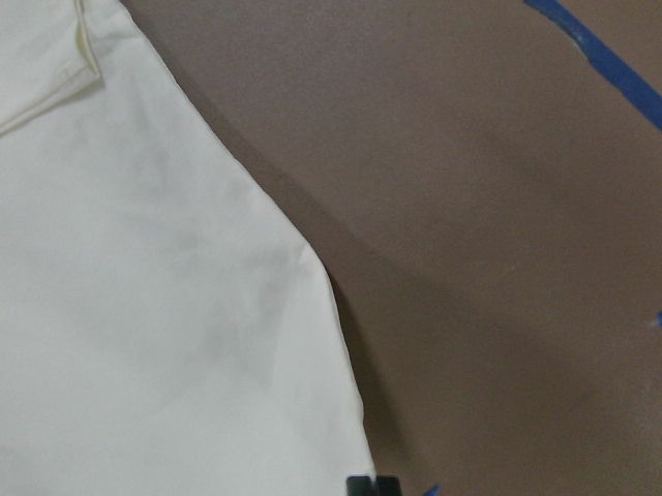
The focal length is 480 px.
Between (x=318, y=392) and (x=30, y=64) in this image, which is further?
(x=30, y=64)

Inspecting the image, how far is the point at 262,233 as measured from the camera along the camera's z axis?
0.779 ft

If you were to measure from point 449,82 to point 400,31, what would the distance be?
0.114ft

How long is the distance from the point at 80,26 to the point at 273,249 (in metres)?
0.173

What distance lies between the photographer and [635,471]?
0.197 m

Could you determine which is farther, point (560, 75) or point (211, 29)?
point (211, 29)

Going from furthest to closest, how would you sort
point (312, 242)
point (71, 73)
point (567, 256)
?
point (71, 73) → point (312, 242) → point (567, 256)

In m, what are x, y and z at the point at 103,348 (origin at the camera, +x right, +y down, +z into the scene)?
(-0.122, 0.055, 0.256)

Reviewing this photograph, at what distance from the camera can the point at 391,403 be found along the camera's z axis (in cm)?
22.2

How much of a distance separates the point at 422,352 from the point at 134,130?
0.189 meters

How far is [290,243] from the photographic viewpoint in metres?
0.234

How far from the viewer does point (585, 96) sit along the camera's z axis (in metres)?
0.208

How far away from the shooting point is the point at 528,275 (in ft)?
0.690

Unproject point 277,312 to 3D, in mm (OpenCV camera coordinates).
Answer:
(-27, 32, 234)

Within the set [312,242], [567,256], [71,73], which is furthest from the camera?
[71,73]

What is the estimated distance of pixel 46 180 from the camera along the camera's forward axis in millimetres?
268

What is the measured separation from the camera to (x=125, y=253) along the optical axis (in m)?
0.255

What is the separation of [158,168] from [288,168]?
7.1cm

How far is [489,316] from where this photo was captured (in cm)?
21.3

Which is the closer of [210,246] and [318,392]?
[318,392]

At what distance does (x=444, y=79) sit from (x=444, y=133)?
0.026 metres

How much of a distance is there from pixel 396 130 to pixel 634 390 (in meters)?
0.152

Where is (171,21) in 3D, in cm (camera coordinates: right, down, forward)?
(-8.7, -12.2, 25.8)
